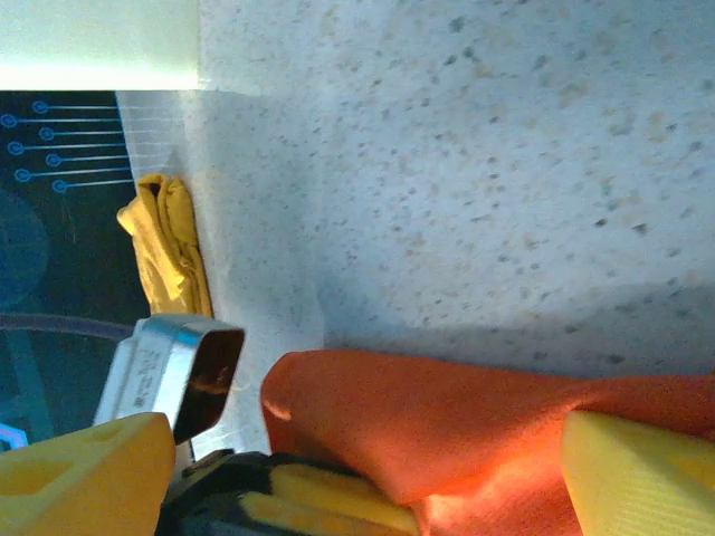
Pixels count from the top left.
* **vertical gripper jog to the orange cloth seen at (x=455, y=440) in wrist frame:** down: 2.8 centimetres
* **the orange cloth seen at (x=455, y=440) depth along approach from the fingertips:** 2.4 centimetres
* **the orange cloth seen at (x=455, y=440) lateral displacement from the jaws:** right: 2.7 centimetres
